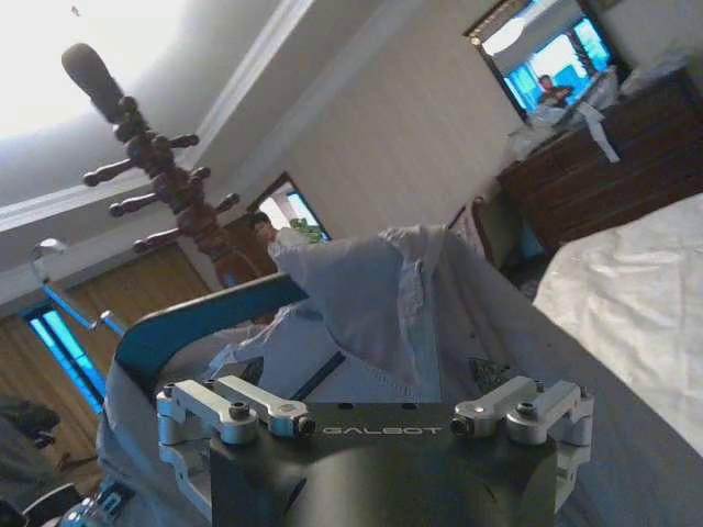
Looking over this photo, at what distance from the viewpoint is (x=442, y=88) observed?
11.561 ft

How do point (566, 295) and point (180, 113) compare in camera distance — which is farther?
point (180, 113)

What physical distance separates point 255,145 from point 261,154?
0.229m

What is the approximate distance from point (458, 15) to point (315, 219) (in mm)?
2498

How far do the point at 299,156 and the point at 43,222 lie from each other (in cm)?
245.9

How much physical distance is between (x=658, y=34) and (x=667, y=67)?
504mm

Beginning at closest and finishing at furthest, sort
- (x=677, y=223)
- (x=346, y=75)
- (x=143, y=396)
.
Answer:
(x=143, y=396) → (x=677, y=223) → (x=346, y=75)

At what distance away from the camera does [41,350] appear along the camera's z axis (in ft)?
13.249

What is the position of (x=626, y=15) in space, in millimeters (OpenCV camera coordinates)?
(1779, -1603, 2697)

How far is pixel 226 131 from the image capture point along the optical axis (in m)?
3.815

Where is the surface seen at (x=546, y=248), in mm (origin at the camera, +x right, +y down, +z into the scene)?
(1460, -142, 3122)

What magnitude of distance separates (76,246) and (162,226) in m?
0.870

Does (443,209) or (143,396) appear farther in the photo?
(443,209)

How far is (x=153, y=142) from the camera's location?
2.867 ft

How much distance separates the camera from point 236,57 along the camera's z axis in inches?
120.75

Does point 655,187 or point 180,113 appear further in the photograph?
point 180,113

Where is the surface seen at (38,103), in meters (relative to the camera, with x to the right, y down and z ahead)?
(-1.617, -0.868, 2.241)

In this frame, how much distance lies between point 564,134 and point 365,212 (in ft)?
7.003

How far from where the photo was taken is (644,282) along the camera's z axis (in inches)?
42.32

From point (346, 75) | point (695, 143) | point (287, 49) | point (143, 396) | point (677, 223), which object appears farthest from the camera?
point (346, 75)

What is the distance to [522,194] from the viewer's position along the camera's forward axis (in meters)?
3.056

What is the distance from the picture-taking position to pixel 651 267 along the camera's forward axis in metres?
1.120

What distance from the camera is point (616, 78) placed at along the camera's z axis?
2572 mm
